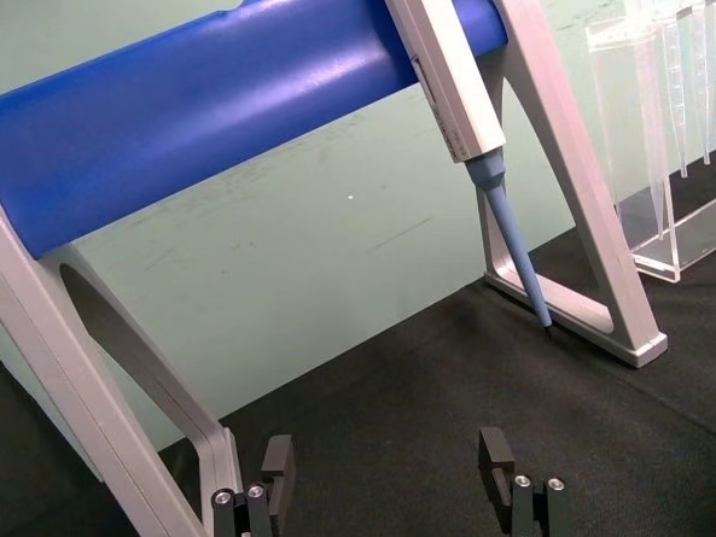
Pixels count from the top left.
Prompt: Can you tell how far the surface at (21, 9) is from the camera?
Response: 20.6 in

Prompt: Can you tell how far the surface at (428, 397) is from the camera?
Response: 13.2 in

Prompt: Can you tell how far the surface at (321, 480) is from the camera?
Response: 12.2 in

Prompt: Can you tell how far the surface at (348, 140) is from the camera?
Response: 26.6 in

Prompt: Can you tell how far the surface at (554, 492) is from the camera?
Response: 5.6 in

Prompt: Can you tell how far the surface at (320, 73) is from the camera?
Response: 9.2 in

